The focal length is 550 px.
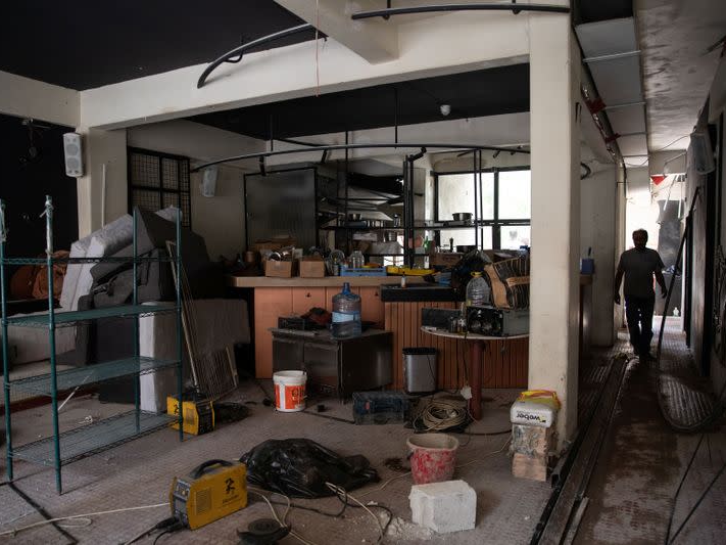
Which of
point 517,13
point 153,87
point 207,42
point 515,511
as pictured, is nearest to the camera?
point 515,511

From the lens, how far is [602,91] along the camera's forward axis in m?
4.88

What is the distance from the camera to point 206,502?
2744mm

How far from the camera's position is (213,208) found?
25.2ft

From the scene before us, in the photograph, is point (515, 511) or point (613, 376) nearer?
point (515, 511)

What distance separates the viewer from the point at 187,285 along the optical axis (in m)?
5.00

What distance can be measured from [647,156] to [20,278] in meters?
8.71

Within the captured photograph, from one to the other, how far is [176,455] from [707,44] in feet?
17.0

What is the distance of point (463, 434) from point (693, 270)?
481 centimetres

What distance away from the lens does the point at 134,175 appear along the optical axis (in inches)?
255

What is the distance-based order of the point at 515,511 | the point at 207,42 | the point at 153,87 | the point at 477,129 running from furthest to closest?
the point at 477,129 > the point at 153,87 > the point at 207,42 > the point at 515,511

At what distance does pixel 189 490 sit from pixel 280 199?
5.88 meters

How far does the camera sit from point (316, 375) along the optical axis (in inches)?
197

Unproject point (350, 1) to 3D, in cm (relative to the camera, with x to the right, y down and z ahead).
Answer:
(-8, -175, 354)

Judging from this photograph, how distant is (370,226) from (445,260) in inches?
78.2

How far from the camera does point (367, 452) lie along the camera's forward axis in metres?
3.74

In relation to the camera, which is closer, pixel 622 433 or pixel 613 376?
pixel 622 433

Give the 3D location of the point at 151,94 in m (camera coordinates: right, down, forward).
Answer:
(-2.10, -1.76, 5.41)

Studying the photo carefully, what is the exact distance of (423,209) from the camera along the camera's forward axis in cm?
965

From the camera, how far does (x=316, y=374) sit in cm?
499

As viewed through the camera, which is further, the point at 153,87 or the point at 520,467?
the point at 153,87

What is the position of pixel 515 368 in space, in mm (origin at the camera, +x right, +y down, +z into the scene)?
(1479, 935, 5371)

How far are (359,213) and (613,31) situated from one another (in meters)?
5.61
